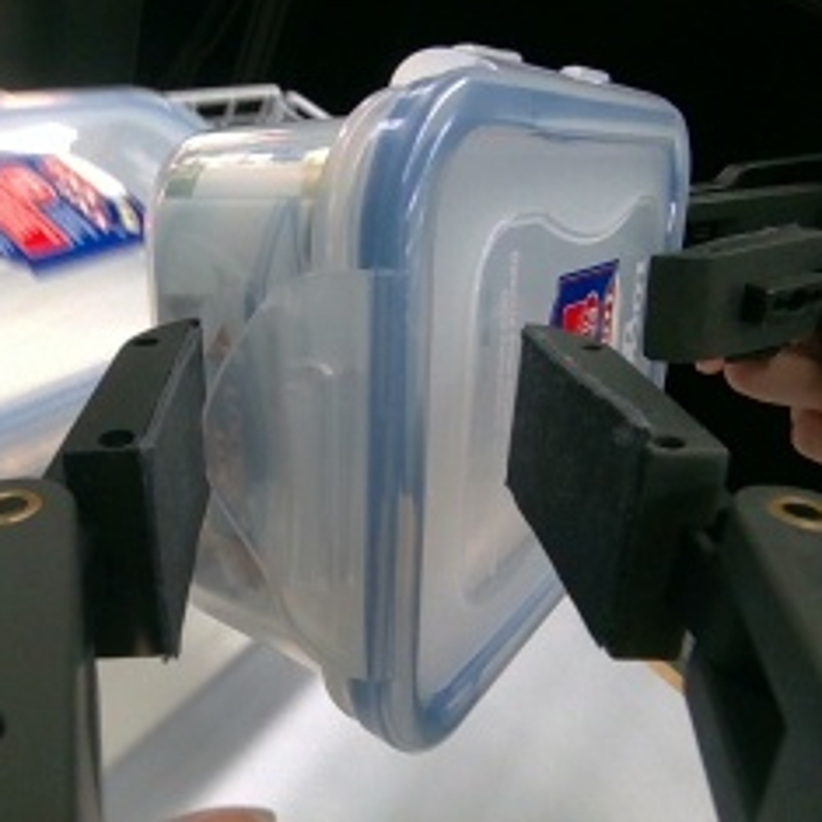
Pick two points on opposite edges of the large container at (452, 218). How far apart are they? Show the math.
Actual size ≈ 10.7 cm
Opposite edges: (344, 707), (443, 49)
Apparent size = √((443 − 344)² + (707 − 49)²) = 665 px
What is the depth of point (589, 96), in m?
0.141
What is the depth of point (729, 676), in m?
0.075
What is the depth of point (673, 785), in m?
0.475
